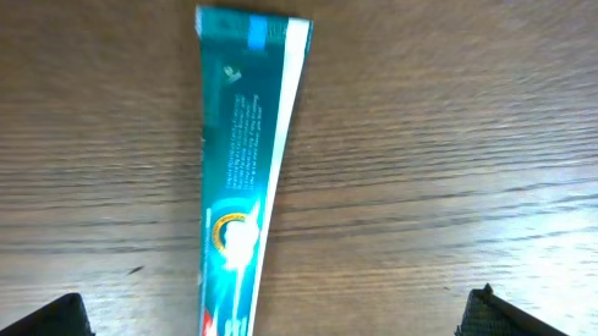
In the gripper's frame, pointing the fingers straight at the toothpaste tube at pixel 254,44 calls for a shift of 0.6 cm left and 5.4 cm up.
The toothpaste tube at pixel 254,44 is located 8.0 cm from the end effector's fingertips.
